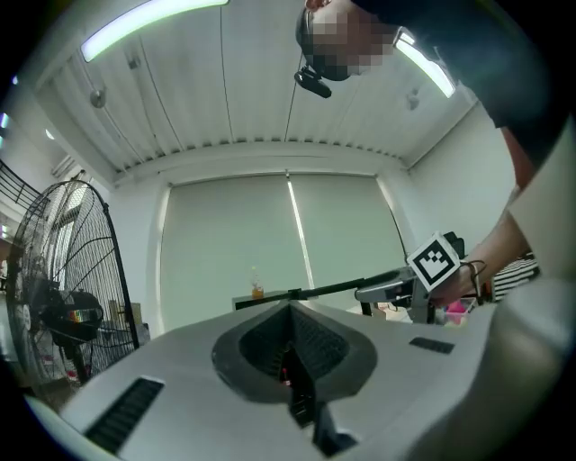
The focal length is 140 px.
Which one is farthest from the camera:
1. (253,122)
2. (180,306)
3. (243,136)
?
(243,136)

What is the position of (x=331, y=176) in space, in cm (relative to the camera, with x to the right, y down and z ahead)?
(75.0, -91.9, 211.5)

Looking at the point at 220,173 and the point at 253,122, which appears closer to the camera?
the point at 253,122

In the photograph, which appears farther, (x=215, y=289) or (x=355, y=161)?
(x=355, y=161)

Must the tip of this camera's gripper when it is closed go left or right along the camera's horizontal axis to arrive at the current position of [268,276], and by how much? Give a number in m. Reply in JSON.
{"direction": "left", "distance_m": 0.211}

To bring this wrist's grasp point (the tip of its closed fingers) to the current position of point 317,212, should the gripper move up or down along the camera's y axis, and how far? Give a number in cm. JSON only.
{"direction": "up", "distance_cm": 31.3}

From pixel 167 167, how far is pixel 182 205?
0.654 m

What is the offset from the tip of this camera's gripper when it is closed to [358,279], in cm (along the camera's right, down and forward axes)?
(40.6, 22.3, 59.3)

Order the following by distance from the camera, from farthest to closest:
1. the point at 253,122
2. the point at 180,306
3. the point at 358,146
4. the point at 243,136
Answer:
the point at 358,146
the point at 243,136
the point at 253,122
the point at 180,306

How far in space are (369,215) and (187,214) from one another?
267.7cm

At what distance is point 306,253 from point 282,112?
1839 millimetres

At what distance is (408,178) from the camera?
2233mm

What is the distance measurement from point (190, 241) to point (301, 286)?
1.459 metres

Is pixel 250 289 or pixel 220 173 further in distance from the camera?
pixel 220 173

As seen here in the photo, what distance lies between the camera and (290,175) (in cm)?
200.3

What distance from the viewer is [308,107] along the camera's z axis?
1.380m

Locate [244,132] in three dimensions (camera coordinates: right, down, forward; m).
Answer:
(-0.591, -1.381, 1.598)

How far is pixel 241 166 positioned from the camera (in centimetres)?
180.2

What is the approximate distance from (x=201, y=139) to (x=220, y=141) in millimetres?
291

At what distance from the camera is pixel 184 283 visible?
51.27 inches

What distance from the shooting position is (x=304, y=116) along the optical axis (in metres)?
1.499

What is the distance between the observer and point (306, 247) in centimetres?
164.5

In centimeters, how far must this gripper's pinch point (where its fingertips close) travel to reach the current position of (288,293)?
74.7

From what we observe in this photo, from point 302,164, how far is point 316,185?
0.397 meters

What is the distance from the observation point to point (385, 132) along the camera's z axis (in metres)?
1.740

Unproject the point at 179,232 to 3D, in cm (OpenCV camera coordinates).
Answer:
(-138.7, 1.3, 148.9)

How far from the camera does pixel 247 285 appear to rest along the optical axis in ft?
4.615
